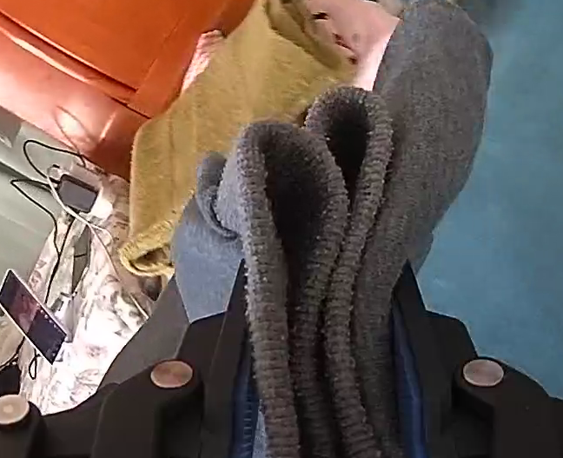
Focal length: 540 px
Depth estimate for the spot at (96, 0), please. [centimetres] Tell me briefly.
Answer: From the viewpoint of this photo, the spot at (96, 0) is 78.3 cm away.
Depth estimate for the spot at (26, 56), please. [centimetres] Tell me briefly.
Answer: From the viewpoint of this photo, the spot at (26, 56) is 81.3 cm away.
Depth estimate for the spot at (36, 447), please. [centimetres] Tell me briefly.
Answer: From the viewpoint of this photo, the spot at (36, 447) is 7.1 cm away.
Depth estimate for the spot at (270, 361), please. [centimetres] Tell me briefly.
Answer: From the viewpoint of this photo, the spot at (270, 361) is 8.9 cm away.
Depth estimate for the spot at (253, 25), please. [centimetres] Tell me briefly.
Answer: From the viewpoint of this photo, the spot at (253, 25) is 46.2 cm away.
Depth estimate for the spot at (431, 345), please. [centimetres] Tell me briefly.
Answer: From the viewpoint of this photo, the spot at (431, 345) is 9.0 cm away.
